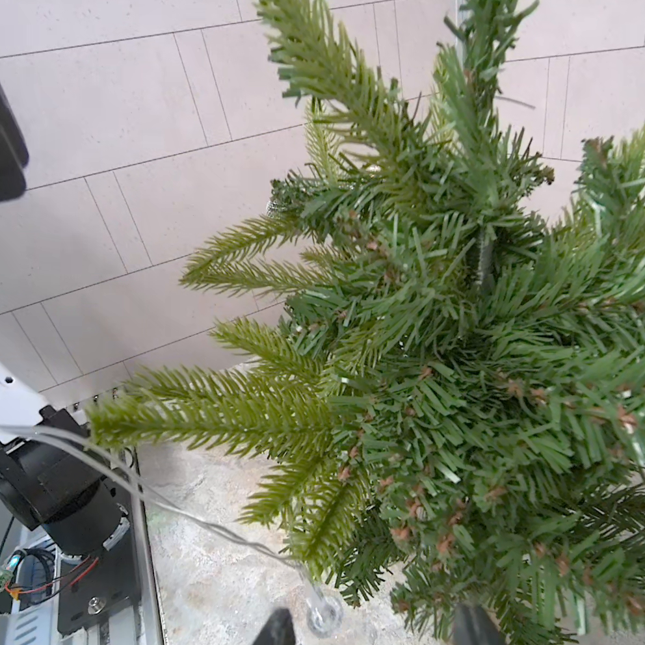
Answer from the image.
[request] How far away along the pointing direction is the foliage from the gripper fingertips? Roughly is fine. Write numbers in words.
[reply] Nine centimetres
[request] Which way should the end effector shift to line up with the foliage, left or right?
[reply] Right
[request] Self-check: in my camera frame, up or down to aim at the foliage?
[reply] Up
